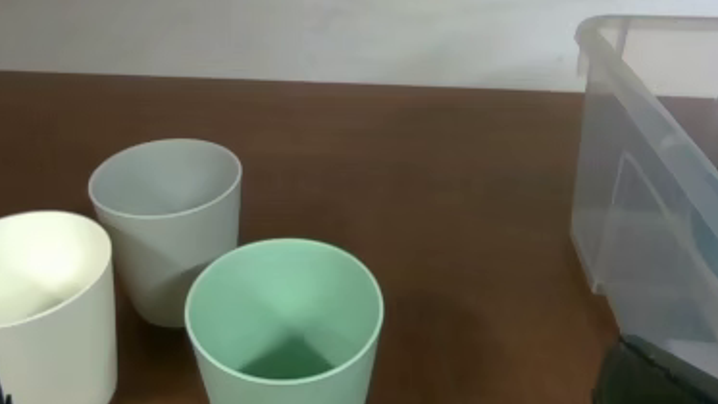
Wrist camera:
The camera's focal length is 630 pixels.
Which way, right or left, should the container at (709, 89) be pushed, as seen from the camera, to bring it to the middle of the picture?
left
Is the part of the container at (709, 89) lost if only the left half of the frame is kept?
yes
